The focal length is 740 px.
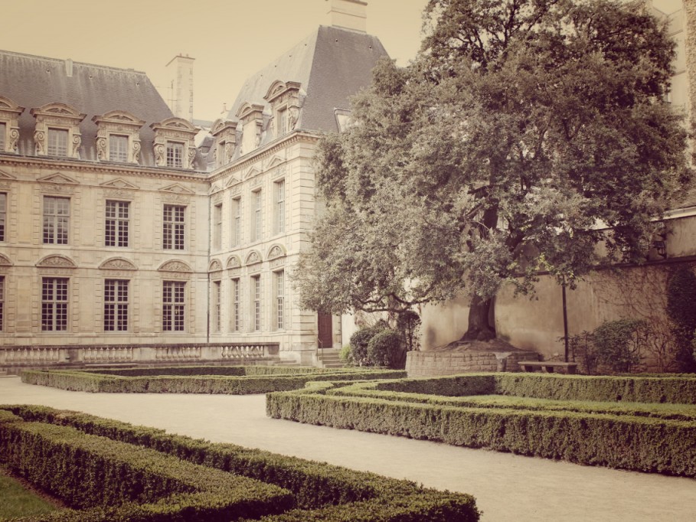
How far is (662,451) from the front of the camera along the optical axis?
26.1ft

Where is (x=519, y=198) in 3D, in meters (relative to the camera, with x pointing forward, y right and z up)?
(18.03, 4.16, 1.51)

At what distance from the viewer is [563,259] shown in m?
17.8

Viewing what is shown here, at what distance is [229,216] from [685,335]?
22.4 meters

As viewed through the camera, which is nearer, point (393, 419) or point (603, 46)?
point (393, 419)

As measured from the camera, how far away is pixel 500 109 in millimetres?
18608

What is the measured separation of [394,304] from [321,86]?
10.5 meters

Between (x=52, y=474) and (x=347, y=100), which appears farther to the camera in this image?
(x=347, y=100)

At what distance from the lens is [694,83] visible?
2677 cm

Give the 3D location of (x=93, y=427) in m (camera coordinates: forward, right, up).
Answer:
(8.92, -3.08, -2.01)

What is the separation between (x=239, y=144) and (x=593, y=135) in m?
20.7

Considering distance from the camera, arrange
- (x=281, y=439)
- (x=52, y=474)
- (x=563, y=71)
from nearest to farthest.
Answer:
(x=52, y=474), (x=281, y=439), (x=563, y=71)

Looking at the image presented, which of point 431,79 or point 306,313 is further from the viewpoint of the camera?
point 306,313

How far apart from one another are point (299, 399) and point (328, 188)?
12569 mm

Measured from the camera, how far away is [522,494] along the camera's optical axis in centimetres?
699

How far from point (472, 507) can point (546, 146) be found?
14471mm

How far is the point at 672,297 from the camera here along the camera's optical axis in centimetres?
1808

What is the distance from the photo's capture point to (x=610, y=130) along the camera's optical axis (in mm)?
17267

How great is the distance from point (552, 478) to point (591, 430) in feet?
3.57

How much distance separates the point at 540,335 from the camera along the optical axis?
21.2m

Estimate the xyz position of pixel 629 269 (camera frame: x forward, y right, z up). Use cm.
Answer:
(1950, 736, -21)

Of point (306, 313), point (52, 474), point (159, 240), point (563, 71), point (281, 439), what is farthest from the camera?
point (159, 240)

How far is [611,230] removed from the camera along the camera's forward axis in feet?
64.2
